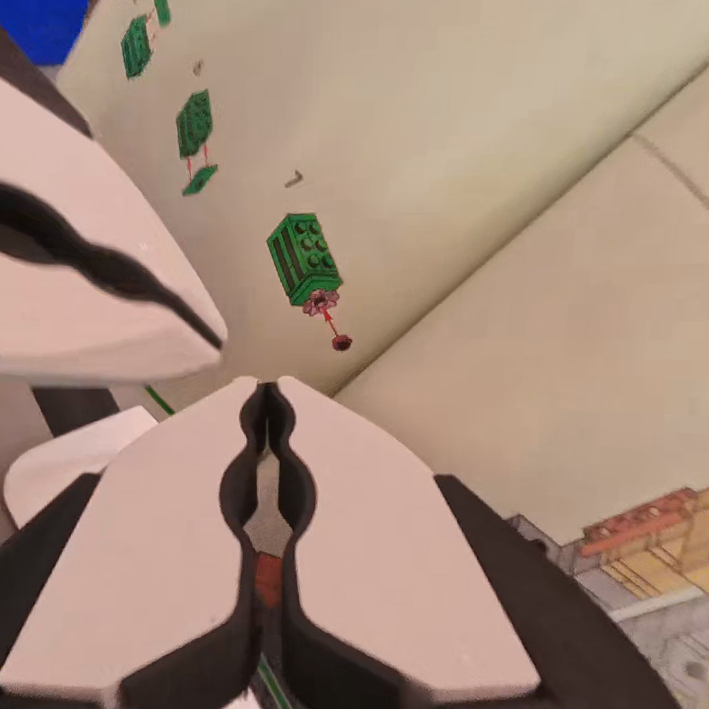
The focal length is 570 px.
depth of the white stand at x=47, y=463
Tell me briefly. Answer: 32.6 cm, roughly.
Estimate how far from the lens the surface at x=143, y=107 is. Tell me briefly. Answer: The camera is 21.3 cm from the surface at x=143, y=107.
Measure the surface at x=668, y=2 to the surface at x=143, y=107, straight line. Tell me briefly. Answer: ~16.2 cm
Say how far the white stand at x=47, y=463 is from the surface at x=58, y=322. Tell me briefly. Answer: The distance is about 26.3 cm.
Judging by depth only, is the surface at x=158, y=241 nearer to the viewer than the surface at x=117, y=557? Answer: no
